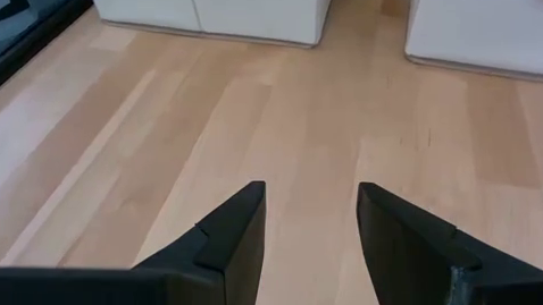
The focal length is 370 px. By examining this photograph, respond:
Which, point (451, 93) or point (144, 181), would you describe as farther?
point (451, 93)

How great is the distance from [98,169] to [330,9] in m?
0.334

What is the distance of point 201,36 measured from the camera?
0.434 metres

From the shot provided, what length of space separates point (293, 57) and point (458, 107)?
17.4 centimetres

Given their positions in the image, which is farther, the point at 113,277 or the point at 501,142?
the point at 501,142

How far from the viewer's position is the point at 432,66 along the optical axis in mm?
385

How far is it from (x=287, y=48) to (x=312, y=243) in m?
0.237

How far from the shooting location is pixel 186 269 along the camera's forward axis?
0.060 m

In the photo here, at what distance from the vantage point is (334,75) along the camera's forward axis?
382 millimetres

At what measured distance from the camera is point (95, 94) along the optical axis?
0.376 meters

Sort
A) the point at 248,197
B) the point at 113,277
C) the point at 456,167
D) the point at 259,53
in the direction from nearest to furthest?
the point at 113,277, the point at 248,197, the point at 456,167, the point at 259,53

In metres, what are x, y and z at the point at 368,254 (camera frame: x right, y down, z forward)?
(0.025, 0.026, 0.096)

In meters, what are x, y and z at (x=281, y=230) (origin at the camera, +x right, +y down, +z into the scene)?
(0.007, 0.057, 0.272)

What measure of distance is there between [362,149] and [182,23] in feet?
0.853

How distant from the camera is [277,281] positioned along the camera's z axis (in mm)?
249

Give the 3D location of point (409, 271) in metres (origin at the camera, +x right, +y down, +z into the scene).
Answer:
(0.027, 0.023, 0.073)

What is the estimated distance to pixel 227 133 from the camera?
335 mm

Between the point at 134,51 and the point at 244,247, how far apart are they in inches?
15.81

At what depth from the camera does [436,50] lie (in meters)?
0.365

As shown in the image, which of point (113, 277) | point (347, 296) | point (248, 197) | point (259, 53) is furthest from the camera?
point (259, 53)

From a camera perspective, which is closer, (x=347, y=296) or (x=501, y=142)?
(x=347, y=296)

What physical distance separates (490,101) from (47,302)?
39.5 centimetres

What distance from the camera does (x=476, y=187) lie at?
29.0cm
